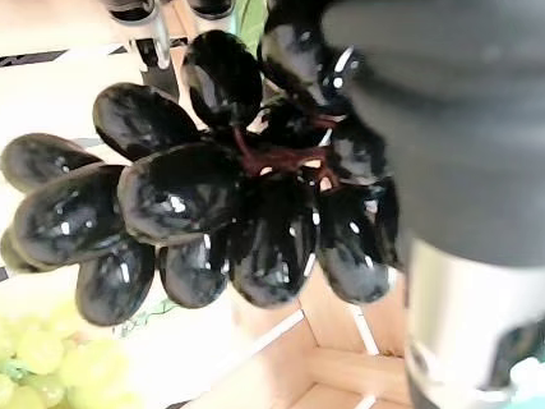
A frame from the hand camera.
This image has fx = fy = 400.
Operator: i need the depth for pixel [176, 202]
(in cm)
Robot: 7.6 centimeters
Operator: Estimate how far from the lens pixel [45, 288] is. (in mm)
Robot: 262 millimeters
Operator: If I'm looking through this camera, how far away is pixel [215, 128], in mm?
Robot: 114 millimeters
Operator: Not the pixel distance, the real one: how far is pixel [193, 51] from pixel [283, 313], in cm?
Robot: 30.5 centimeters
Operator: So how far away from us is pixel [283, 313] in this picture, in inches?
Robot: 14.5 inches
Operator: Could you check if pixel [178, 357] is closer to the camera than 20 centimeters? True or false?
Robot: false
